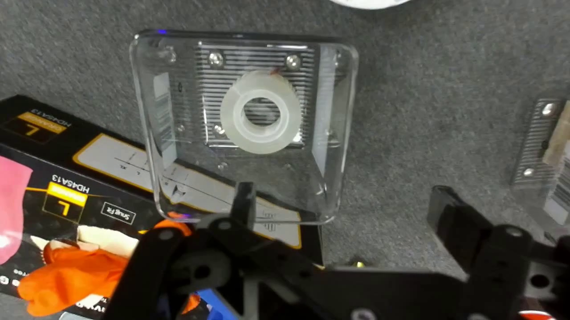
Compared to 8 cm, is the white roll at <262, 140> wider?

No.

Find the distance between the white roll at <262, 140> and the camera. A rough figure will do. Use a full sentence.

The z-distance from the camera to the white roll at <262, 140> is 23 cm.

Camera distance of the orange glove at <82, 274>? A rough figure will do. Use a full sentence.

Relative to the camera, the orange glove at <82, 274> sits at a depth of 20 cm.

